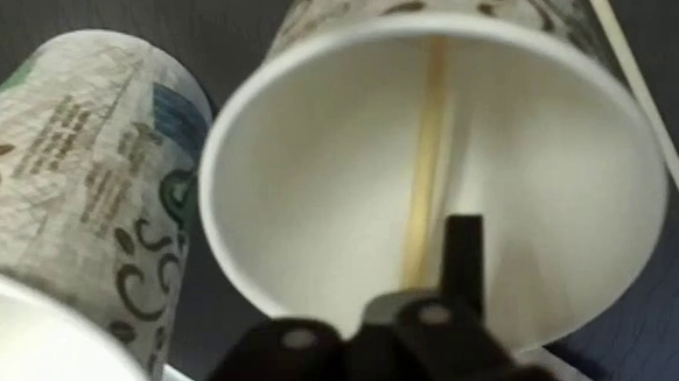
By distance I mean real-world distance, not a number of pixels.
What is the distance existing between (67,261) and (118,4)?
3.99 inches

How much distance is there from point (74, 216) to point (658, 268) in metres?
0.220

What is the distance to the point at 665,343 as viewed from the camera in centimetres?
35.4

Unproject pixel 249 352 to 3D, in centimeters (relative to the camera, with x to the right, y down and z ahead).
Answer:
(-1.1, 2.1, 11.6)

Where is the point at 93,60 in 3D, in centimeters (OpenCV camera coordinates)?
(-7.1, -3.9, 26.5)

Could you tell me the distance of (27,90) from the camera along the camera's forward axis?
250 millimetres

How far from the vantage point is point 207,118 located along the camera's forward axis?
0.958 ft

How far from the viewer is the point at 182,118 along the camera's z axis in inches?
10.63

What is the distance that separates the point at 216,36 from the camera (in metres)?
0.276

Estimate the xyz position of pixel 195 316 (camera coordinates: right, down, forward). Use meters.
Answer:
(-0.059, 0.053, 0.374)

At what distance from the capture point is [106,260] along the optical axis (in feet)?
0.690

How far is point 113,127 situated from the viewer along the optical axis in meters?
0.243

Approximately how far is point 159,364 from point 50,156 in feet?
0.189

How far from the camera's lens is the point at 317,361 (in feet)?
0.369

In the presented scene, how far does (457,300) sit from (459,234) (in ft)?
0.080

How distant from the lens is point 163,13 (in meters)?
0.272
